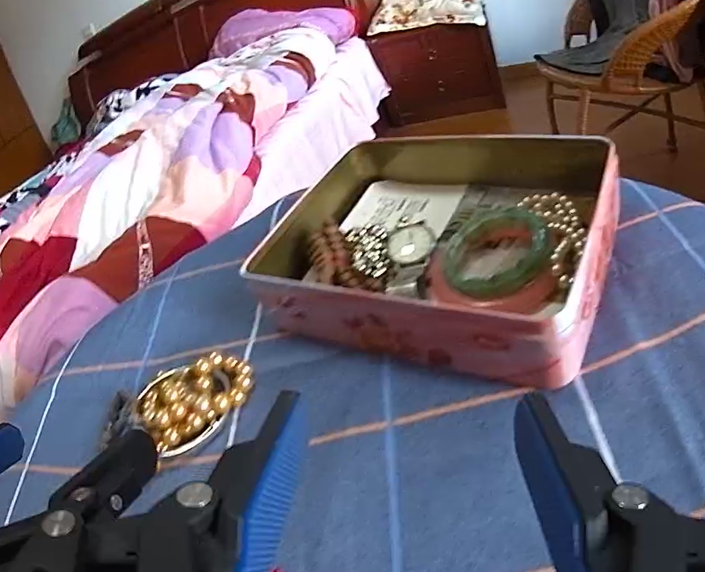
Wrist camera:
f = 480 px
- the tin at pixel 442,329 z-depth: 0.215 meters.
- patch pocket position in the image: No patch pocket in view.
